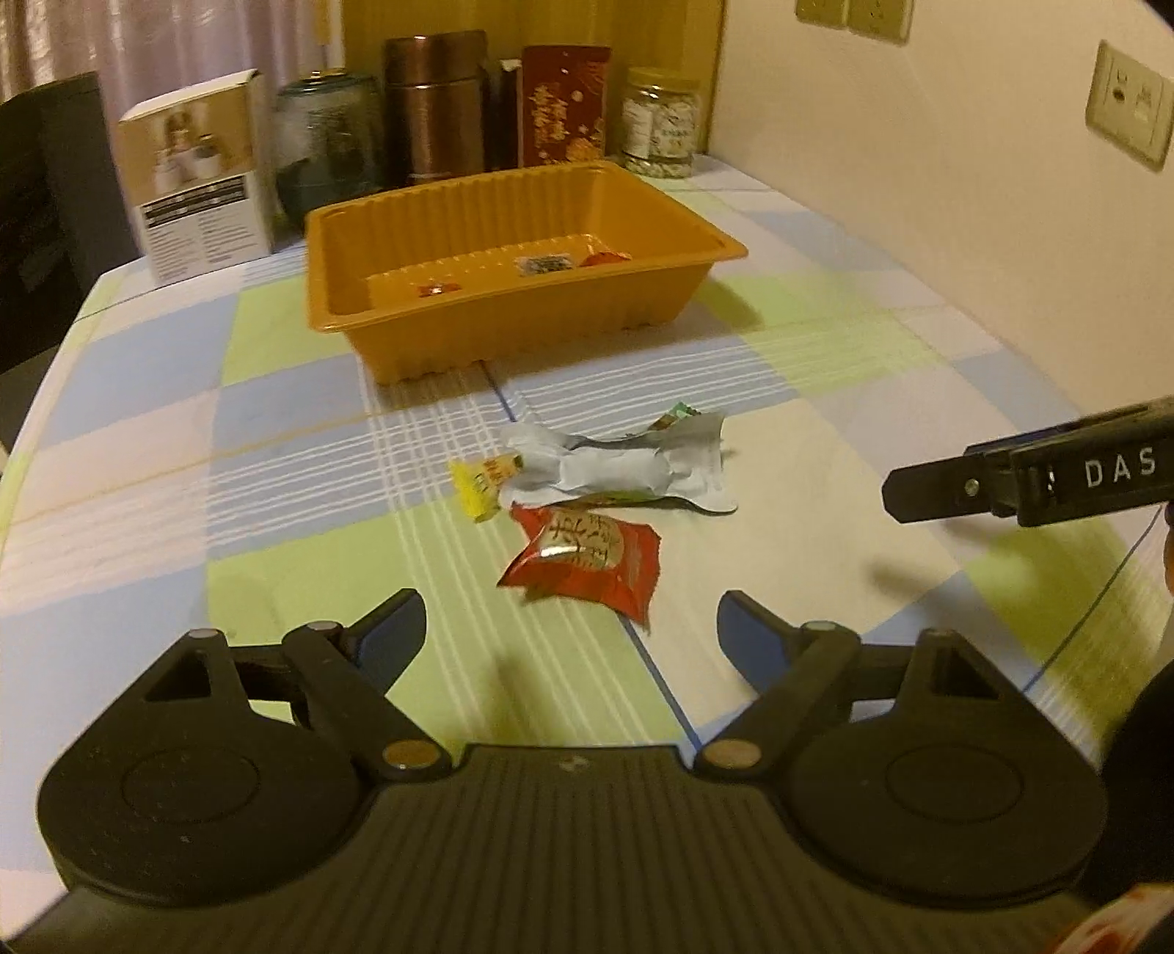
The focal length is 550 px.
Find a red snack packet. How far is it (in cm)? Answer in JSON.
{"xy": [584, 562], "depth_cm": 20.7}
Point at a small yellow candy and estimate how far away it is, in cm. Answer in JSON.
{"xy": [489, 478], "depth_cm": 25.2}
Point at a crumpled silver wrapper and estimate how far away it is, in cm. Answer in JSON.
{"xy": [624, 470], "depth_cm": 24.6}
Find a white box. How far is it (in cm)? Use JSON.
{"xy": [199, 177], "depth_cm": 35.8}
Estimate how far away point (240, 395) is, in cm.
30.3
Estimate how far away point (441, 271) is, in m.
0.42
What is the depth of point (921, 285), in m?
0.46
